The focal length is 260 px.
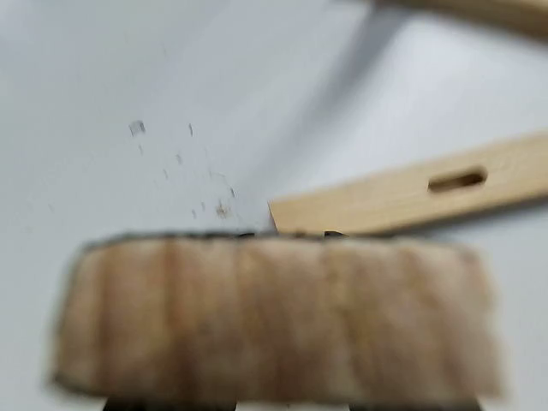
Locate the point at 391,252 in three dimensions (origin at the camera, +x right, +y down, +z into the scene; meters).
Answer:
(0.029, 0.008, 0.069)

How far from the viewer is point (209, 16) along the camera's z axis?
25.5 cm

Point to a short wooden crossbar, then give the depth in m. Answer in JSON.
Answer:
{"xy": [274, 318], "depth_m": 0.057}

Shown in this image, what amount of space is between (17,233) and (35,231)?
0.022 metres

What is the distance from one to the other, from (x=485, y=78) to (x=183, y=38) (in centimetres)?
26.0

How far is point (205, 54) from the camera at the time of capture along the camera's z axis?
0.242m

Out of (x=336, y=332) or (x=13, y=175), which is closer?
(x=336, y=332)

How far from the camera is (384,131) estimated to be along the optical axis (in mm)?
181

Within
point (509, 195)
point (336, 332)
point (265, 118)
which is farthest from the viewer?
point (265, 118)

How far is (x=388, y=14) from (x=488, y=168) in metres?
0.147

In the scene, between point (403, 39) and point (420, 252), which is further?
point (403, 39)

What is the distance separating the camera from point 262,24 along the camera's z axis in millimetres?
236

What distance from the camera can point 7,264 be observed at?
8.89 inches

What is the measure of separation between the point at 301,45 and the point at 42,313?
301 millimetres

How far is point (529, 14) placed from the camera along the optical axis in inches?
6.49

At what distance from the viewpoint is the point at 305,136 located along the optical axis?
0.194 meters

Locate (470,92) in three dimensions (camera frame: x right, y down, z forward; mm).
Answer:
(127, -88, 175)

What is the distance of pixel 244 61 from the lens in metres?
0.227
